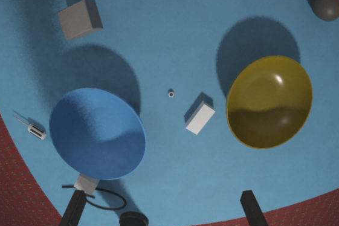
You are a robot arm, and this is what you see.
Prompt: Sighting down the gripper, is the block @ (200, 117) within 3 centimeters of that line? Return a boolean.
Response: false

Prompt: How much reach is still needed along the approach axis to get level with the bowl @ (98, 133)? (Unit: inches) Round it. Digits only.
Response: 11

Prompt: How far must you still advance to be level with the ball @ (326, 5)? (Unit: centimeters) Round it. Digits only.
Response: 19

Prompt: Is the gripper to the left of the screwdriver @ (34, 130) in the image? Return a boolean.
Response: false

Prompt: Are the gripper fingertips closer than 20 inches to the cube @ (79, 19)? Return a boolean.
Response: true

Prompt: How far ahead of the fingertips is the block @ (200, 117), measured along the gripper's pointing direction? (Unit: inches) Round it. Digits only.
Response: 10

